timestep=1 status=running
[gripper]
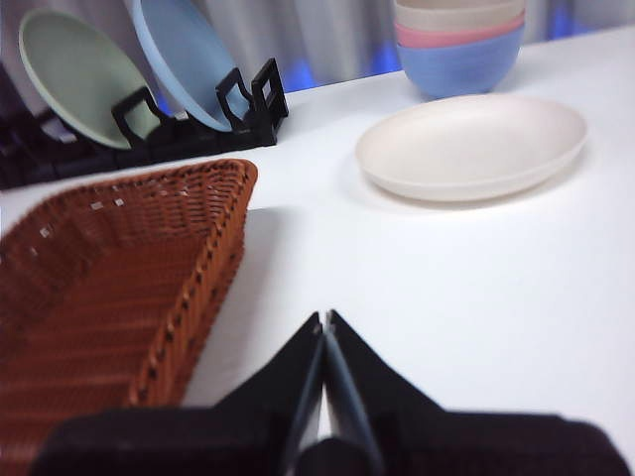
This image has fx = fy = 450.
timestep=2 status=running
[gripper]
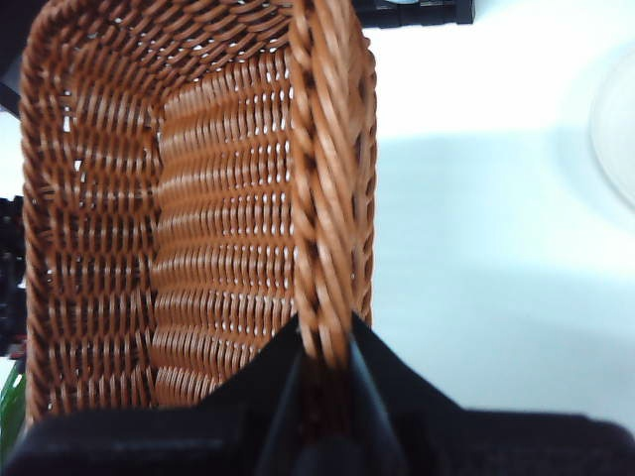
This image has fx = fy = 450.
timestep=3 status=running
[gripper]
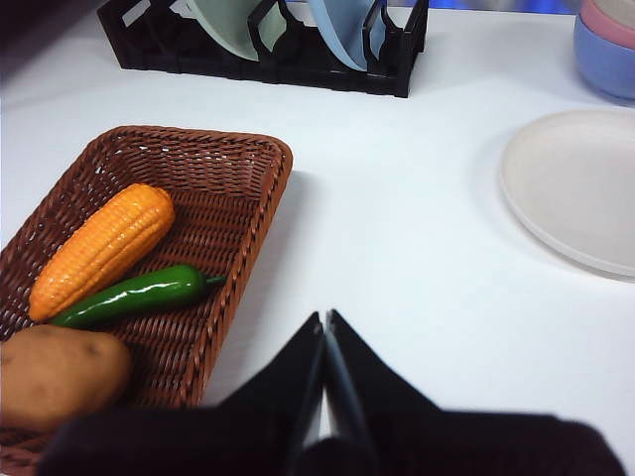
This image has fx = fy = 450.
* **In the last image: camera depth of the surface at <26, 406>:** 25 centimetres
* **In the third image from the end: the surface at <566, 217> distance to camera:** 32 centimetres
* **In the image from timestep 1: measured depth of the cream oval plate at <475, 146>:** 44 centimetres
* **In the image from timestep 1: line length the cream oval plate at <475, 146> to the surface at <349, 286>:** 22 centimetres
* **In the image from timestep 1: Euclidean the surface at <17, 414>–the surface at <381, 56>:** 70 centimetres
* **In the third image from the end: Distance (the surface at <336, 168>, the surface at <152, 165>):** 28 centimetres
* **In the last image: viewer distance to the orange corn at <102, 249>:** 35 centimetres
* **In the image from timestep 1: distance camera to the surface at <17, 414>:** 27 centimetres
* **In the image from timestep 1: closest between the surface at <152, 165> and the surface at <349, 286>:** the surface at <349, 286>
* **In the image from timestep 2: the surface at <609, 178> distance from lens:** 33 centimetres
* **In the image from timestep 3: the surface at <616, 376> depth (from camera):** 31 centimetres
